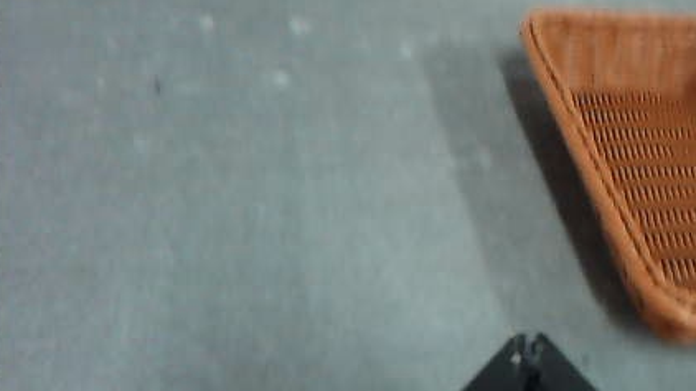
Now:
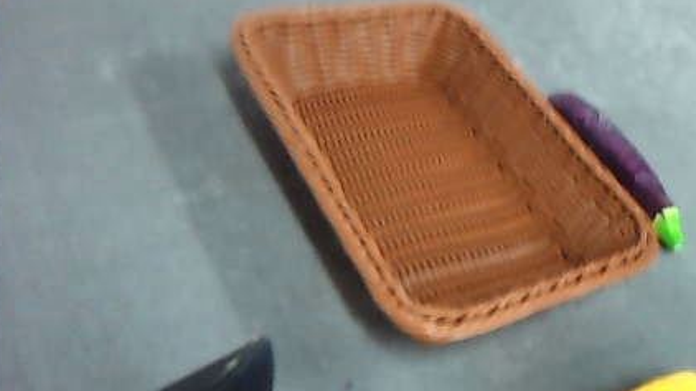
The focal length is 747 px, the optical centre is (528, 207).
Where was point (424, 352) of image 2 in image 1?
[663, 347]
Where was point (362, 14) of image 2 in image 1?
[641, 22]
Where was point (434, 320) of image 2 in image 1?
[689, 307]
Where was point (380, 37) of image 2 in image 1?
[654, 48]
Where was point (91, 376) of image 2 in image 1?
[357, 297]
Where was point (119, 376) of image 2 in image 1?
[380, 303]
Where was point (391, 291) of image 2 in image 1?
[648, 270]
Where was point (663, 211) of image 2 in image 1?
out of view
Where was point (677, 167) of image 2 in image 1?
out of view
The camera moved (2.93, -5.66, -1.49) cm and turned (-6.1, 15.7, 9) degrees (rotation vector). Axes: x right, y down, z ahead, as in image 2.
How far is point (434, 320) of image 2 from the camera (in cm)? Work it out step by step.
Match in image 1: (689, 307)
Lens distortion: small
With the camera's turn undone = (689, 307) rotated by (6.1, -15.7, -9) degrees = (489, 216)
Parallax in y = 216 − 320 = -104 px
Pixels from centre = 216 − 207 = 9 px
Depth = (focal length × move down − pixels from centre × move ahead) ÷ parallax = (747 × (-5.66) − 9 × (-1.49)) ÷ (-104) = (-4228.02 − (-13.41)) ÷ (-104) = -4214.61 ÷ (-104) = 40.5 cm
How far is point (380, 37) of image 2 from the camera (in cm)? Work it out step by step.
Match in image 1: (654, 48)
Lens distortion: small
With the camera's turn undone = (654, 48) rotated by (6.1, -15.7, -9) degrees = (416, -39)
Parallax in y = -39 − 37 = -76 px
Pixels from centre = -39 − 207 = -246 px
Depth = (focal length × move down − pixels from centre × move ahead) ÷ parallax = (747 × (-5.66) − (-246) × (-1.49)) ÷ (-76) = (-4228.02 − 366.54) ÷ (-76) = -4594.56 ÷ (-76) = 60.5 cm
